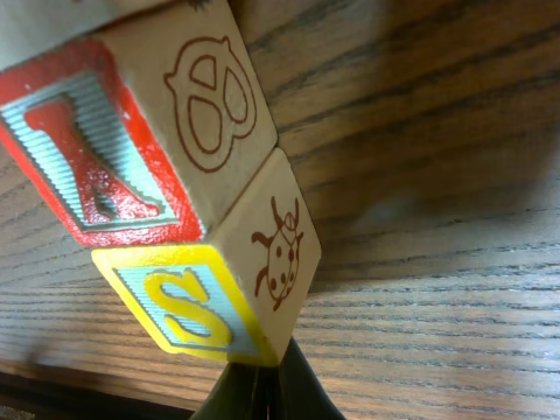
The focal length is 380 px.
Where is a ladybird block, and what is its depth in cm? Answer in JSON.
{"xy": [214, 292], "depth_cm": 6.3}
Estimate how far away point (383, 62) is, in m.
0.062
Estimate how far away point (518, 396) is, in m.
0.096
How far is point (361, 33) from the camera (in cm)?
6.0
